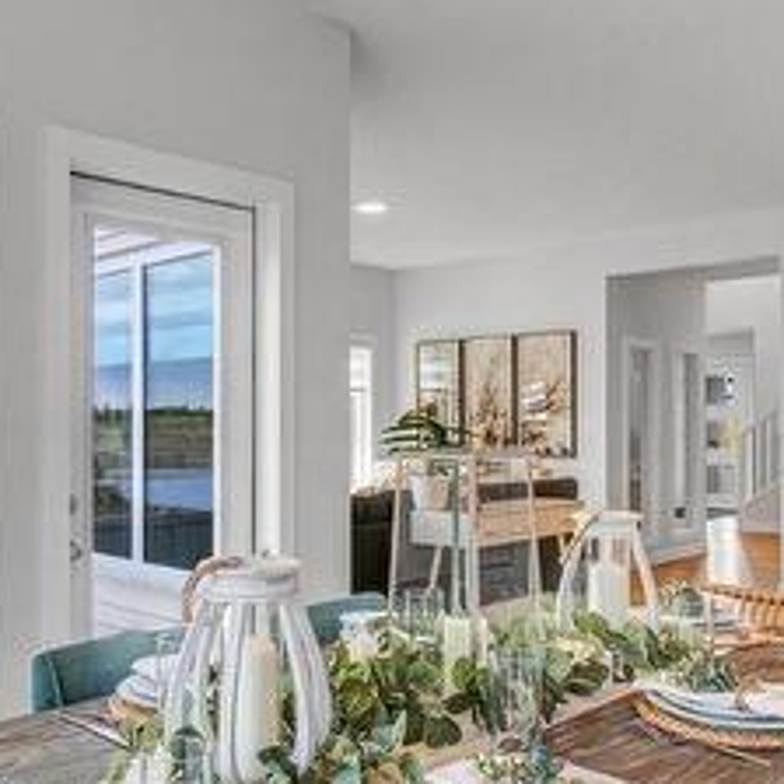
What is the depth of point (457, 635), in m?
1.619
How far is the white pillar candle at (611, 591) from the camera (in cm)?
185.8
